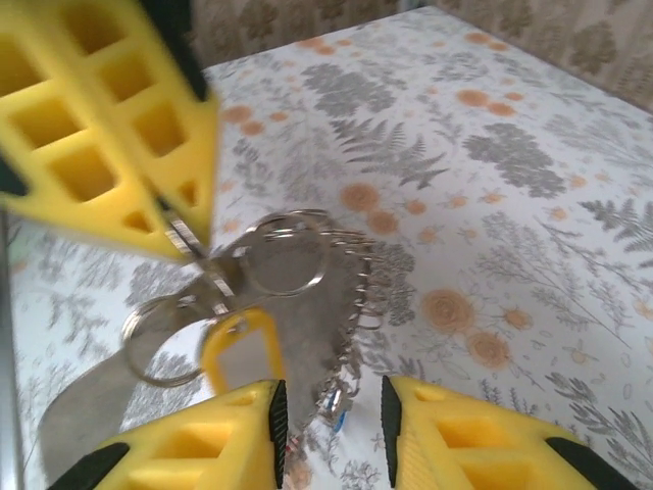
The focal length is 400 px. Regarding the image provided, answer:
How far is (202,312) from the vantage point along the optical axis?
10.2cm

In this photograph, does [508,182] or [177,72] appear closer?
[177,72]

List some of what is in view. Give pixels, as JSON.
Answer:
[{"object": "yellow key", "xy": [243, 347]}]

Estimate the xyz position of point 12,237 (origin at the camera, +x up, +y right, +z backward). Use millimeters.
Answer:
(7, -310, -386)

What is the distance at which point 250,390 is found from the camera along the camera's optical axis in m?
0.083

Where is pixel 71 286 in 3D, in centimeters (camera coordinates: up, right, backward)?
(-3.6, -22.6, -34.6)

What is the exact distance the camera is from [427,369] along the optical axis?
0.289 metres

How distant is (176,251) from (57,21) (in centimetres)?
5.2

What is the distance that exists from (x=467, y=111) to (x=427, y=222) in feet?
0.665

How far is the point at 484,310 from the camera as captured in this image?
0.318m

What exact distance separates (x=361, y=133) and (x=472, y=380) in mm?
306

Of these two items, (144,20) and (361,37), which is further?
(361,37)

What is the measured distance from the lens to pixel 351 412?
27.2cm

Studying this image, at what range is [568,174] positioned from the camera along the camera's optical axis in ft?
1.368

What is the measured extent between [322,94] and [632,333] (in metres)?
0.430

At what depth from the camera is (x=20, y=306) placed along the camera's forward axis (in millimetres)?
334

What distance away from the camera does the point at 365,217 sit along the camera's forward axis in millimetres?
387

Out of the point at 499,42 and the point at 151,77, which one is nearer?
the point at 151,77
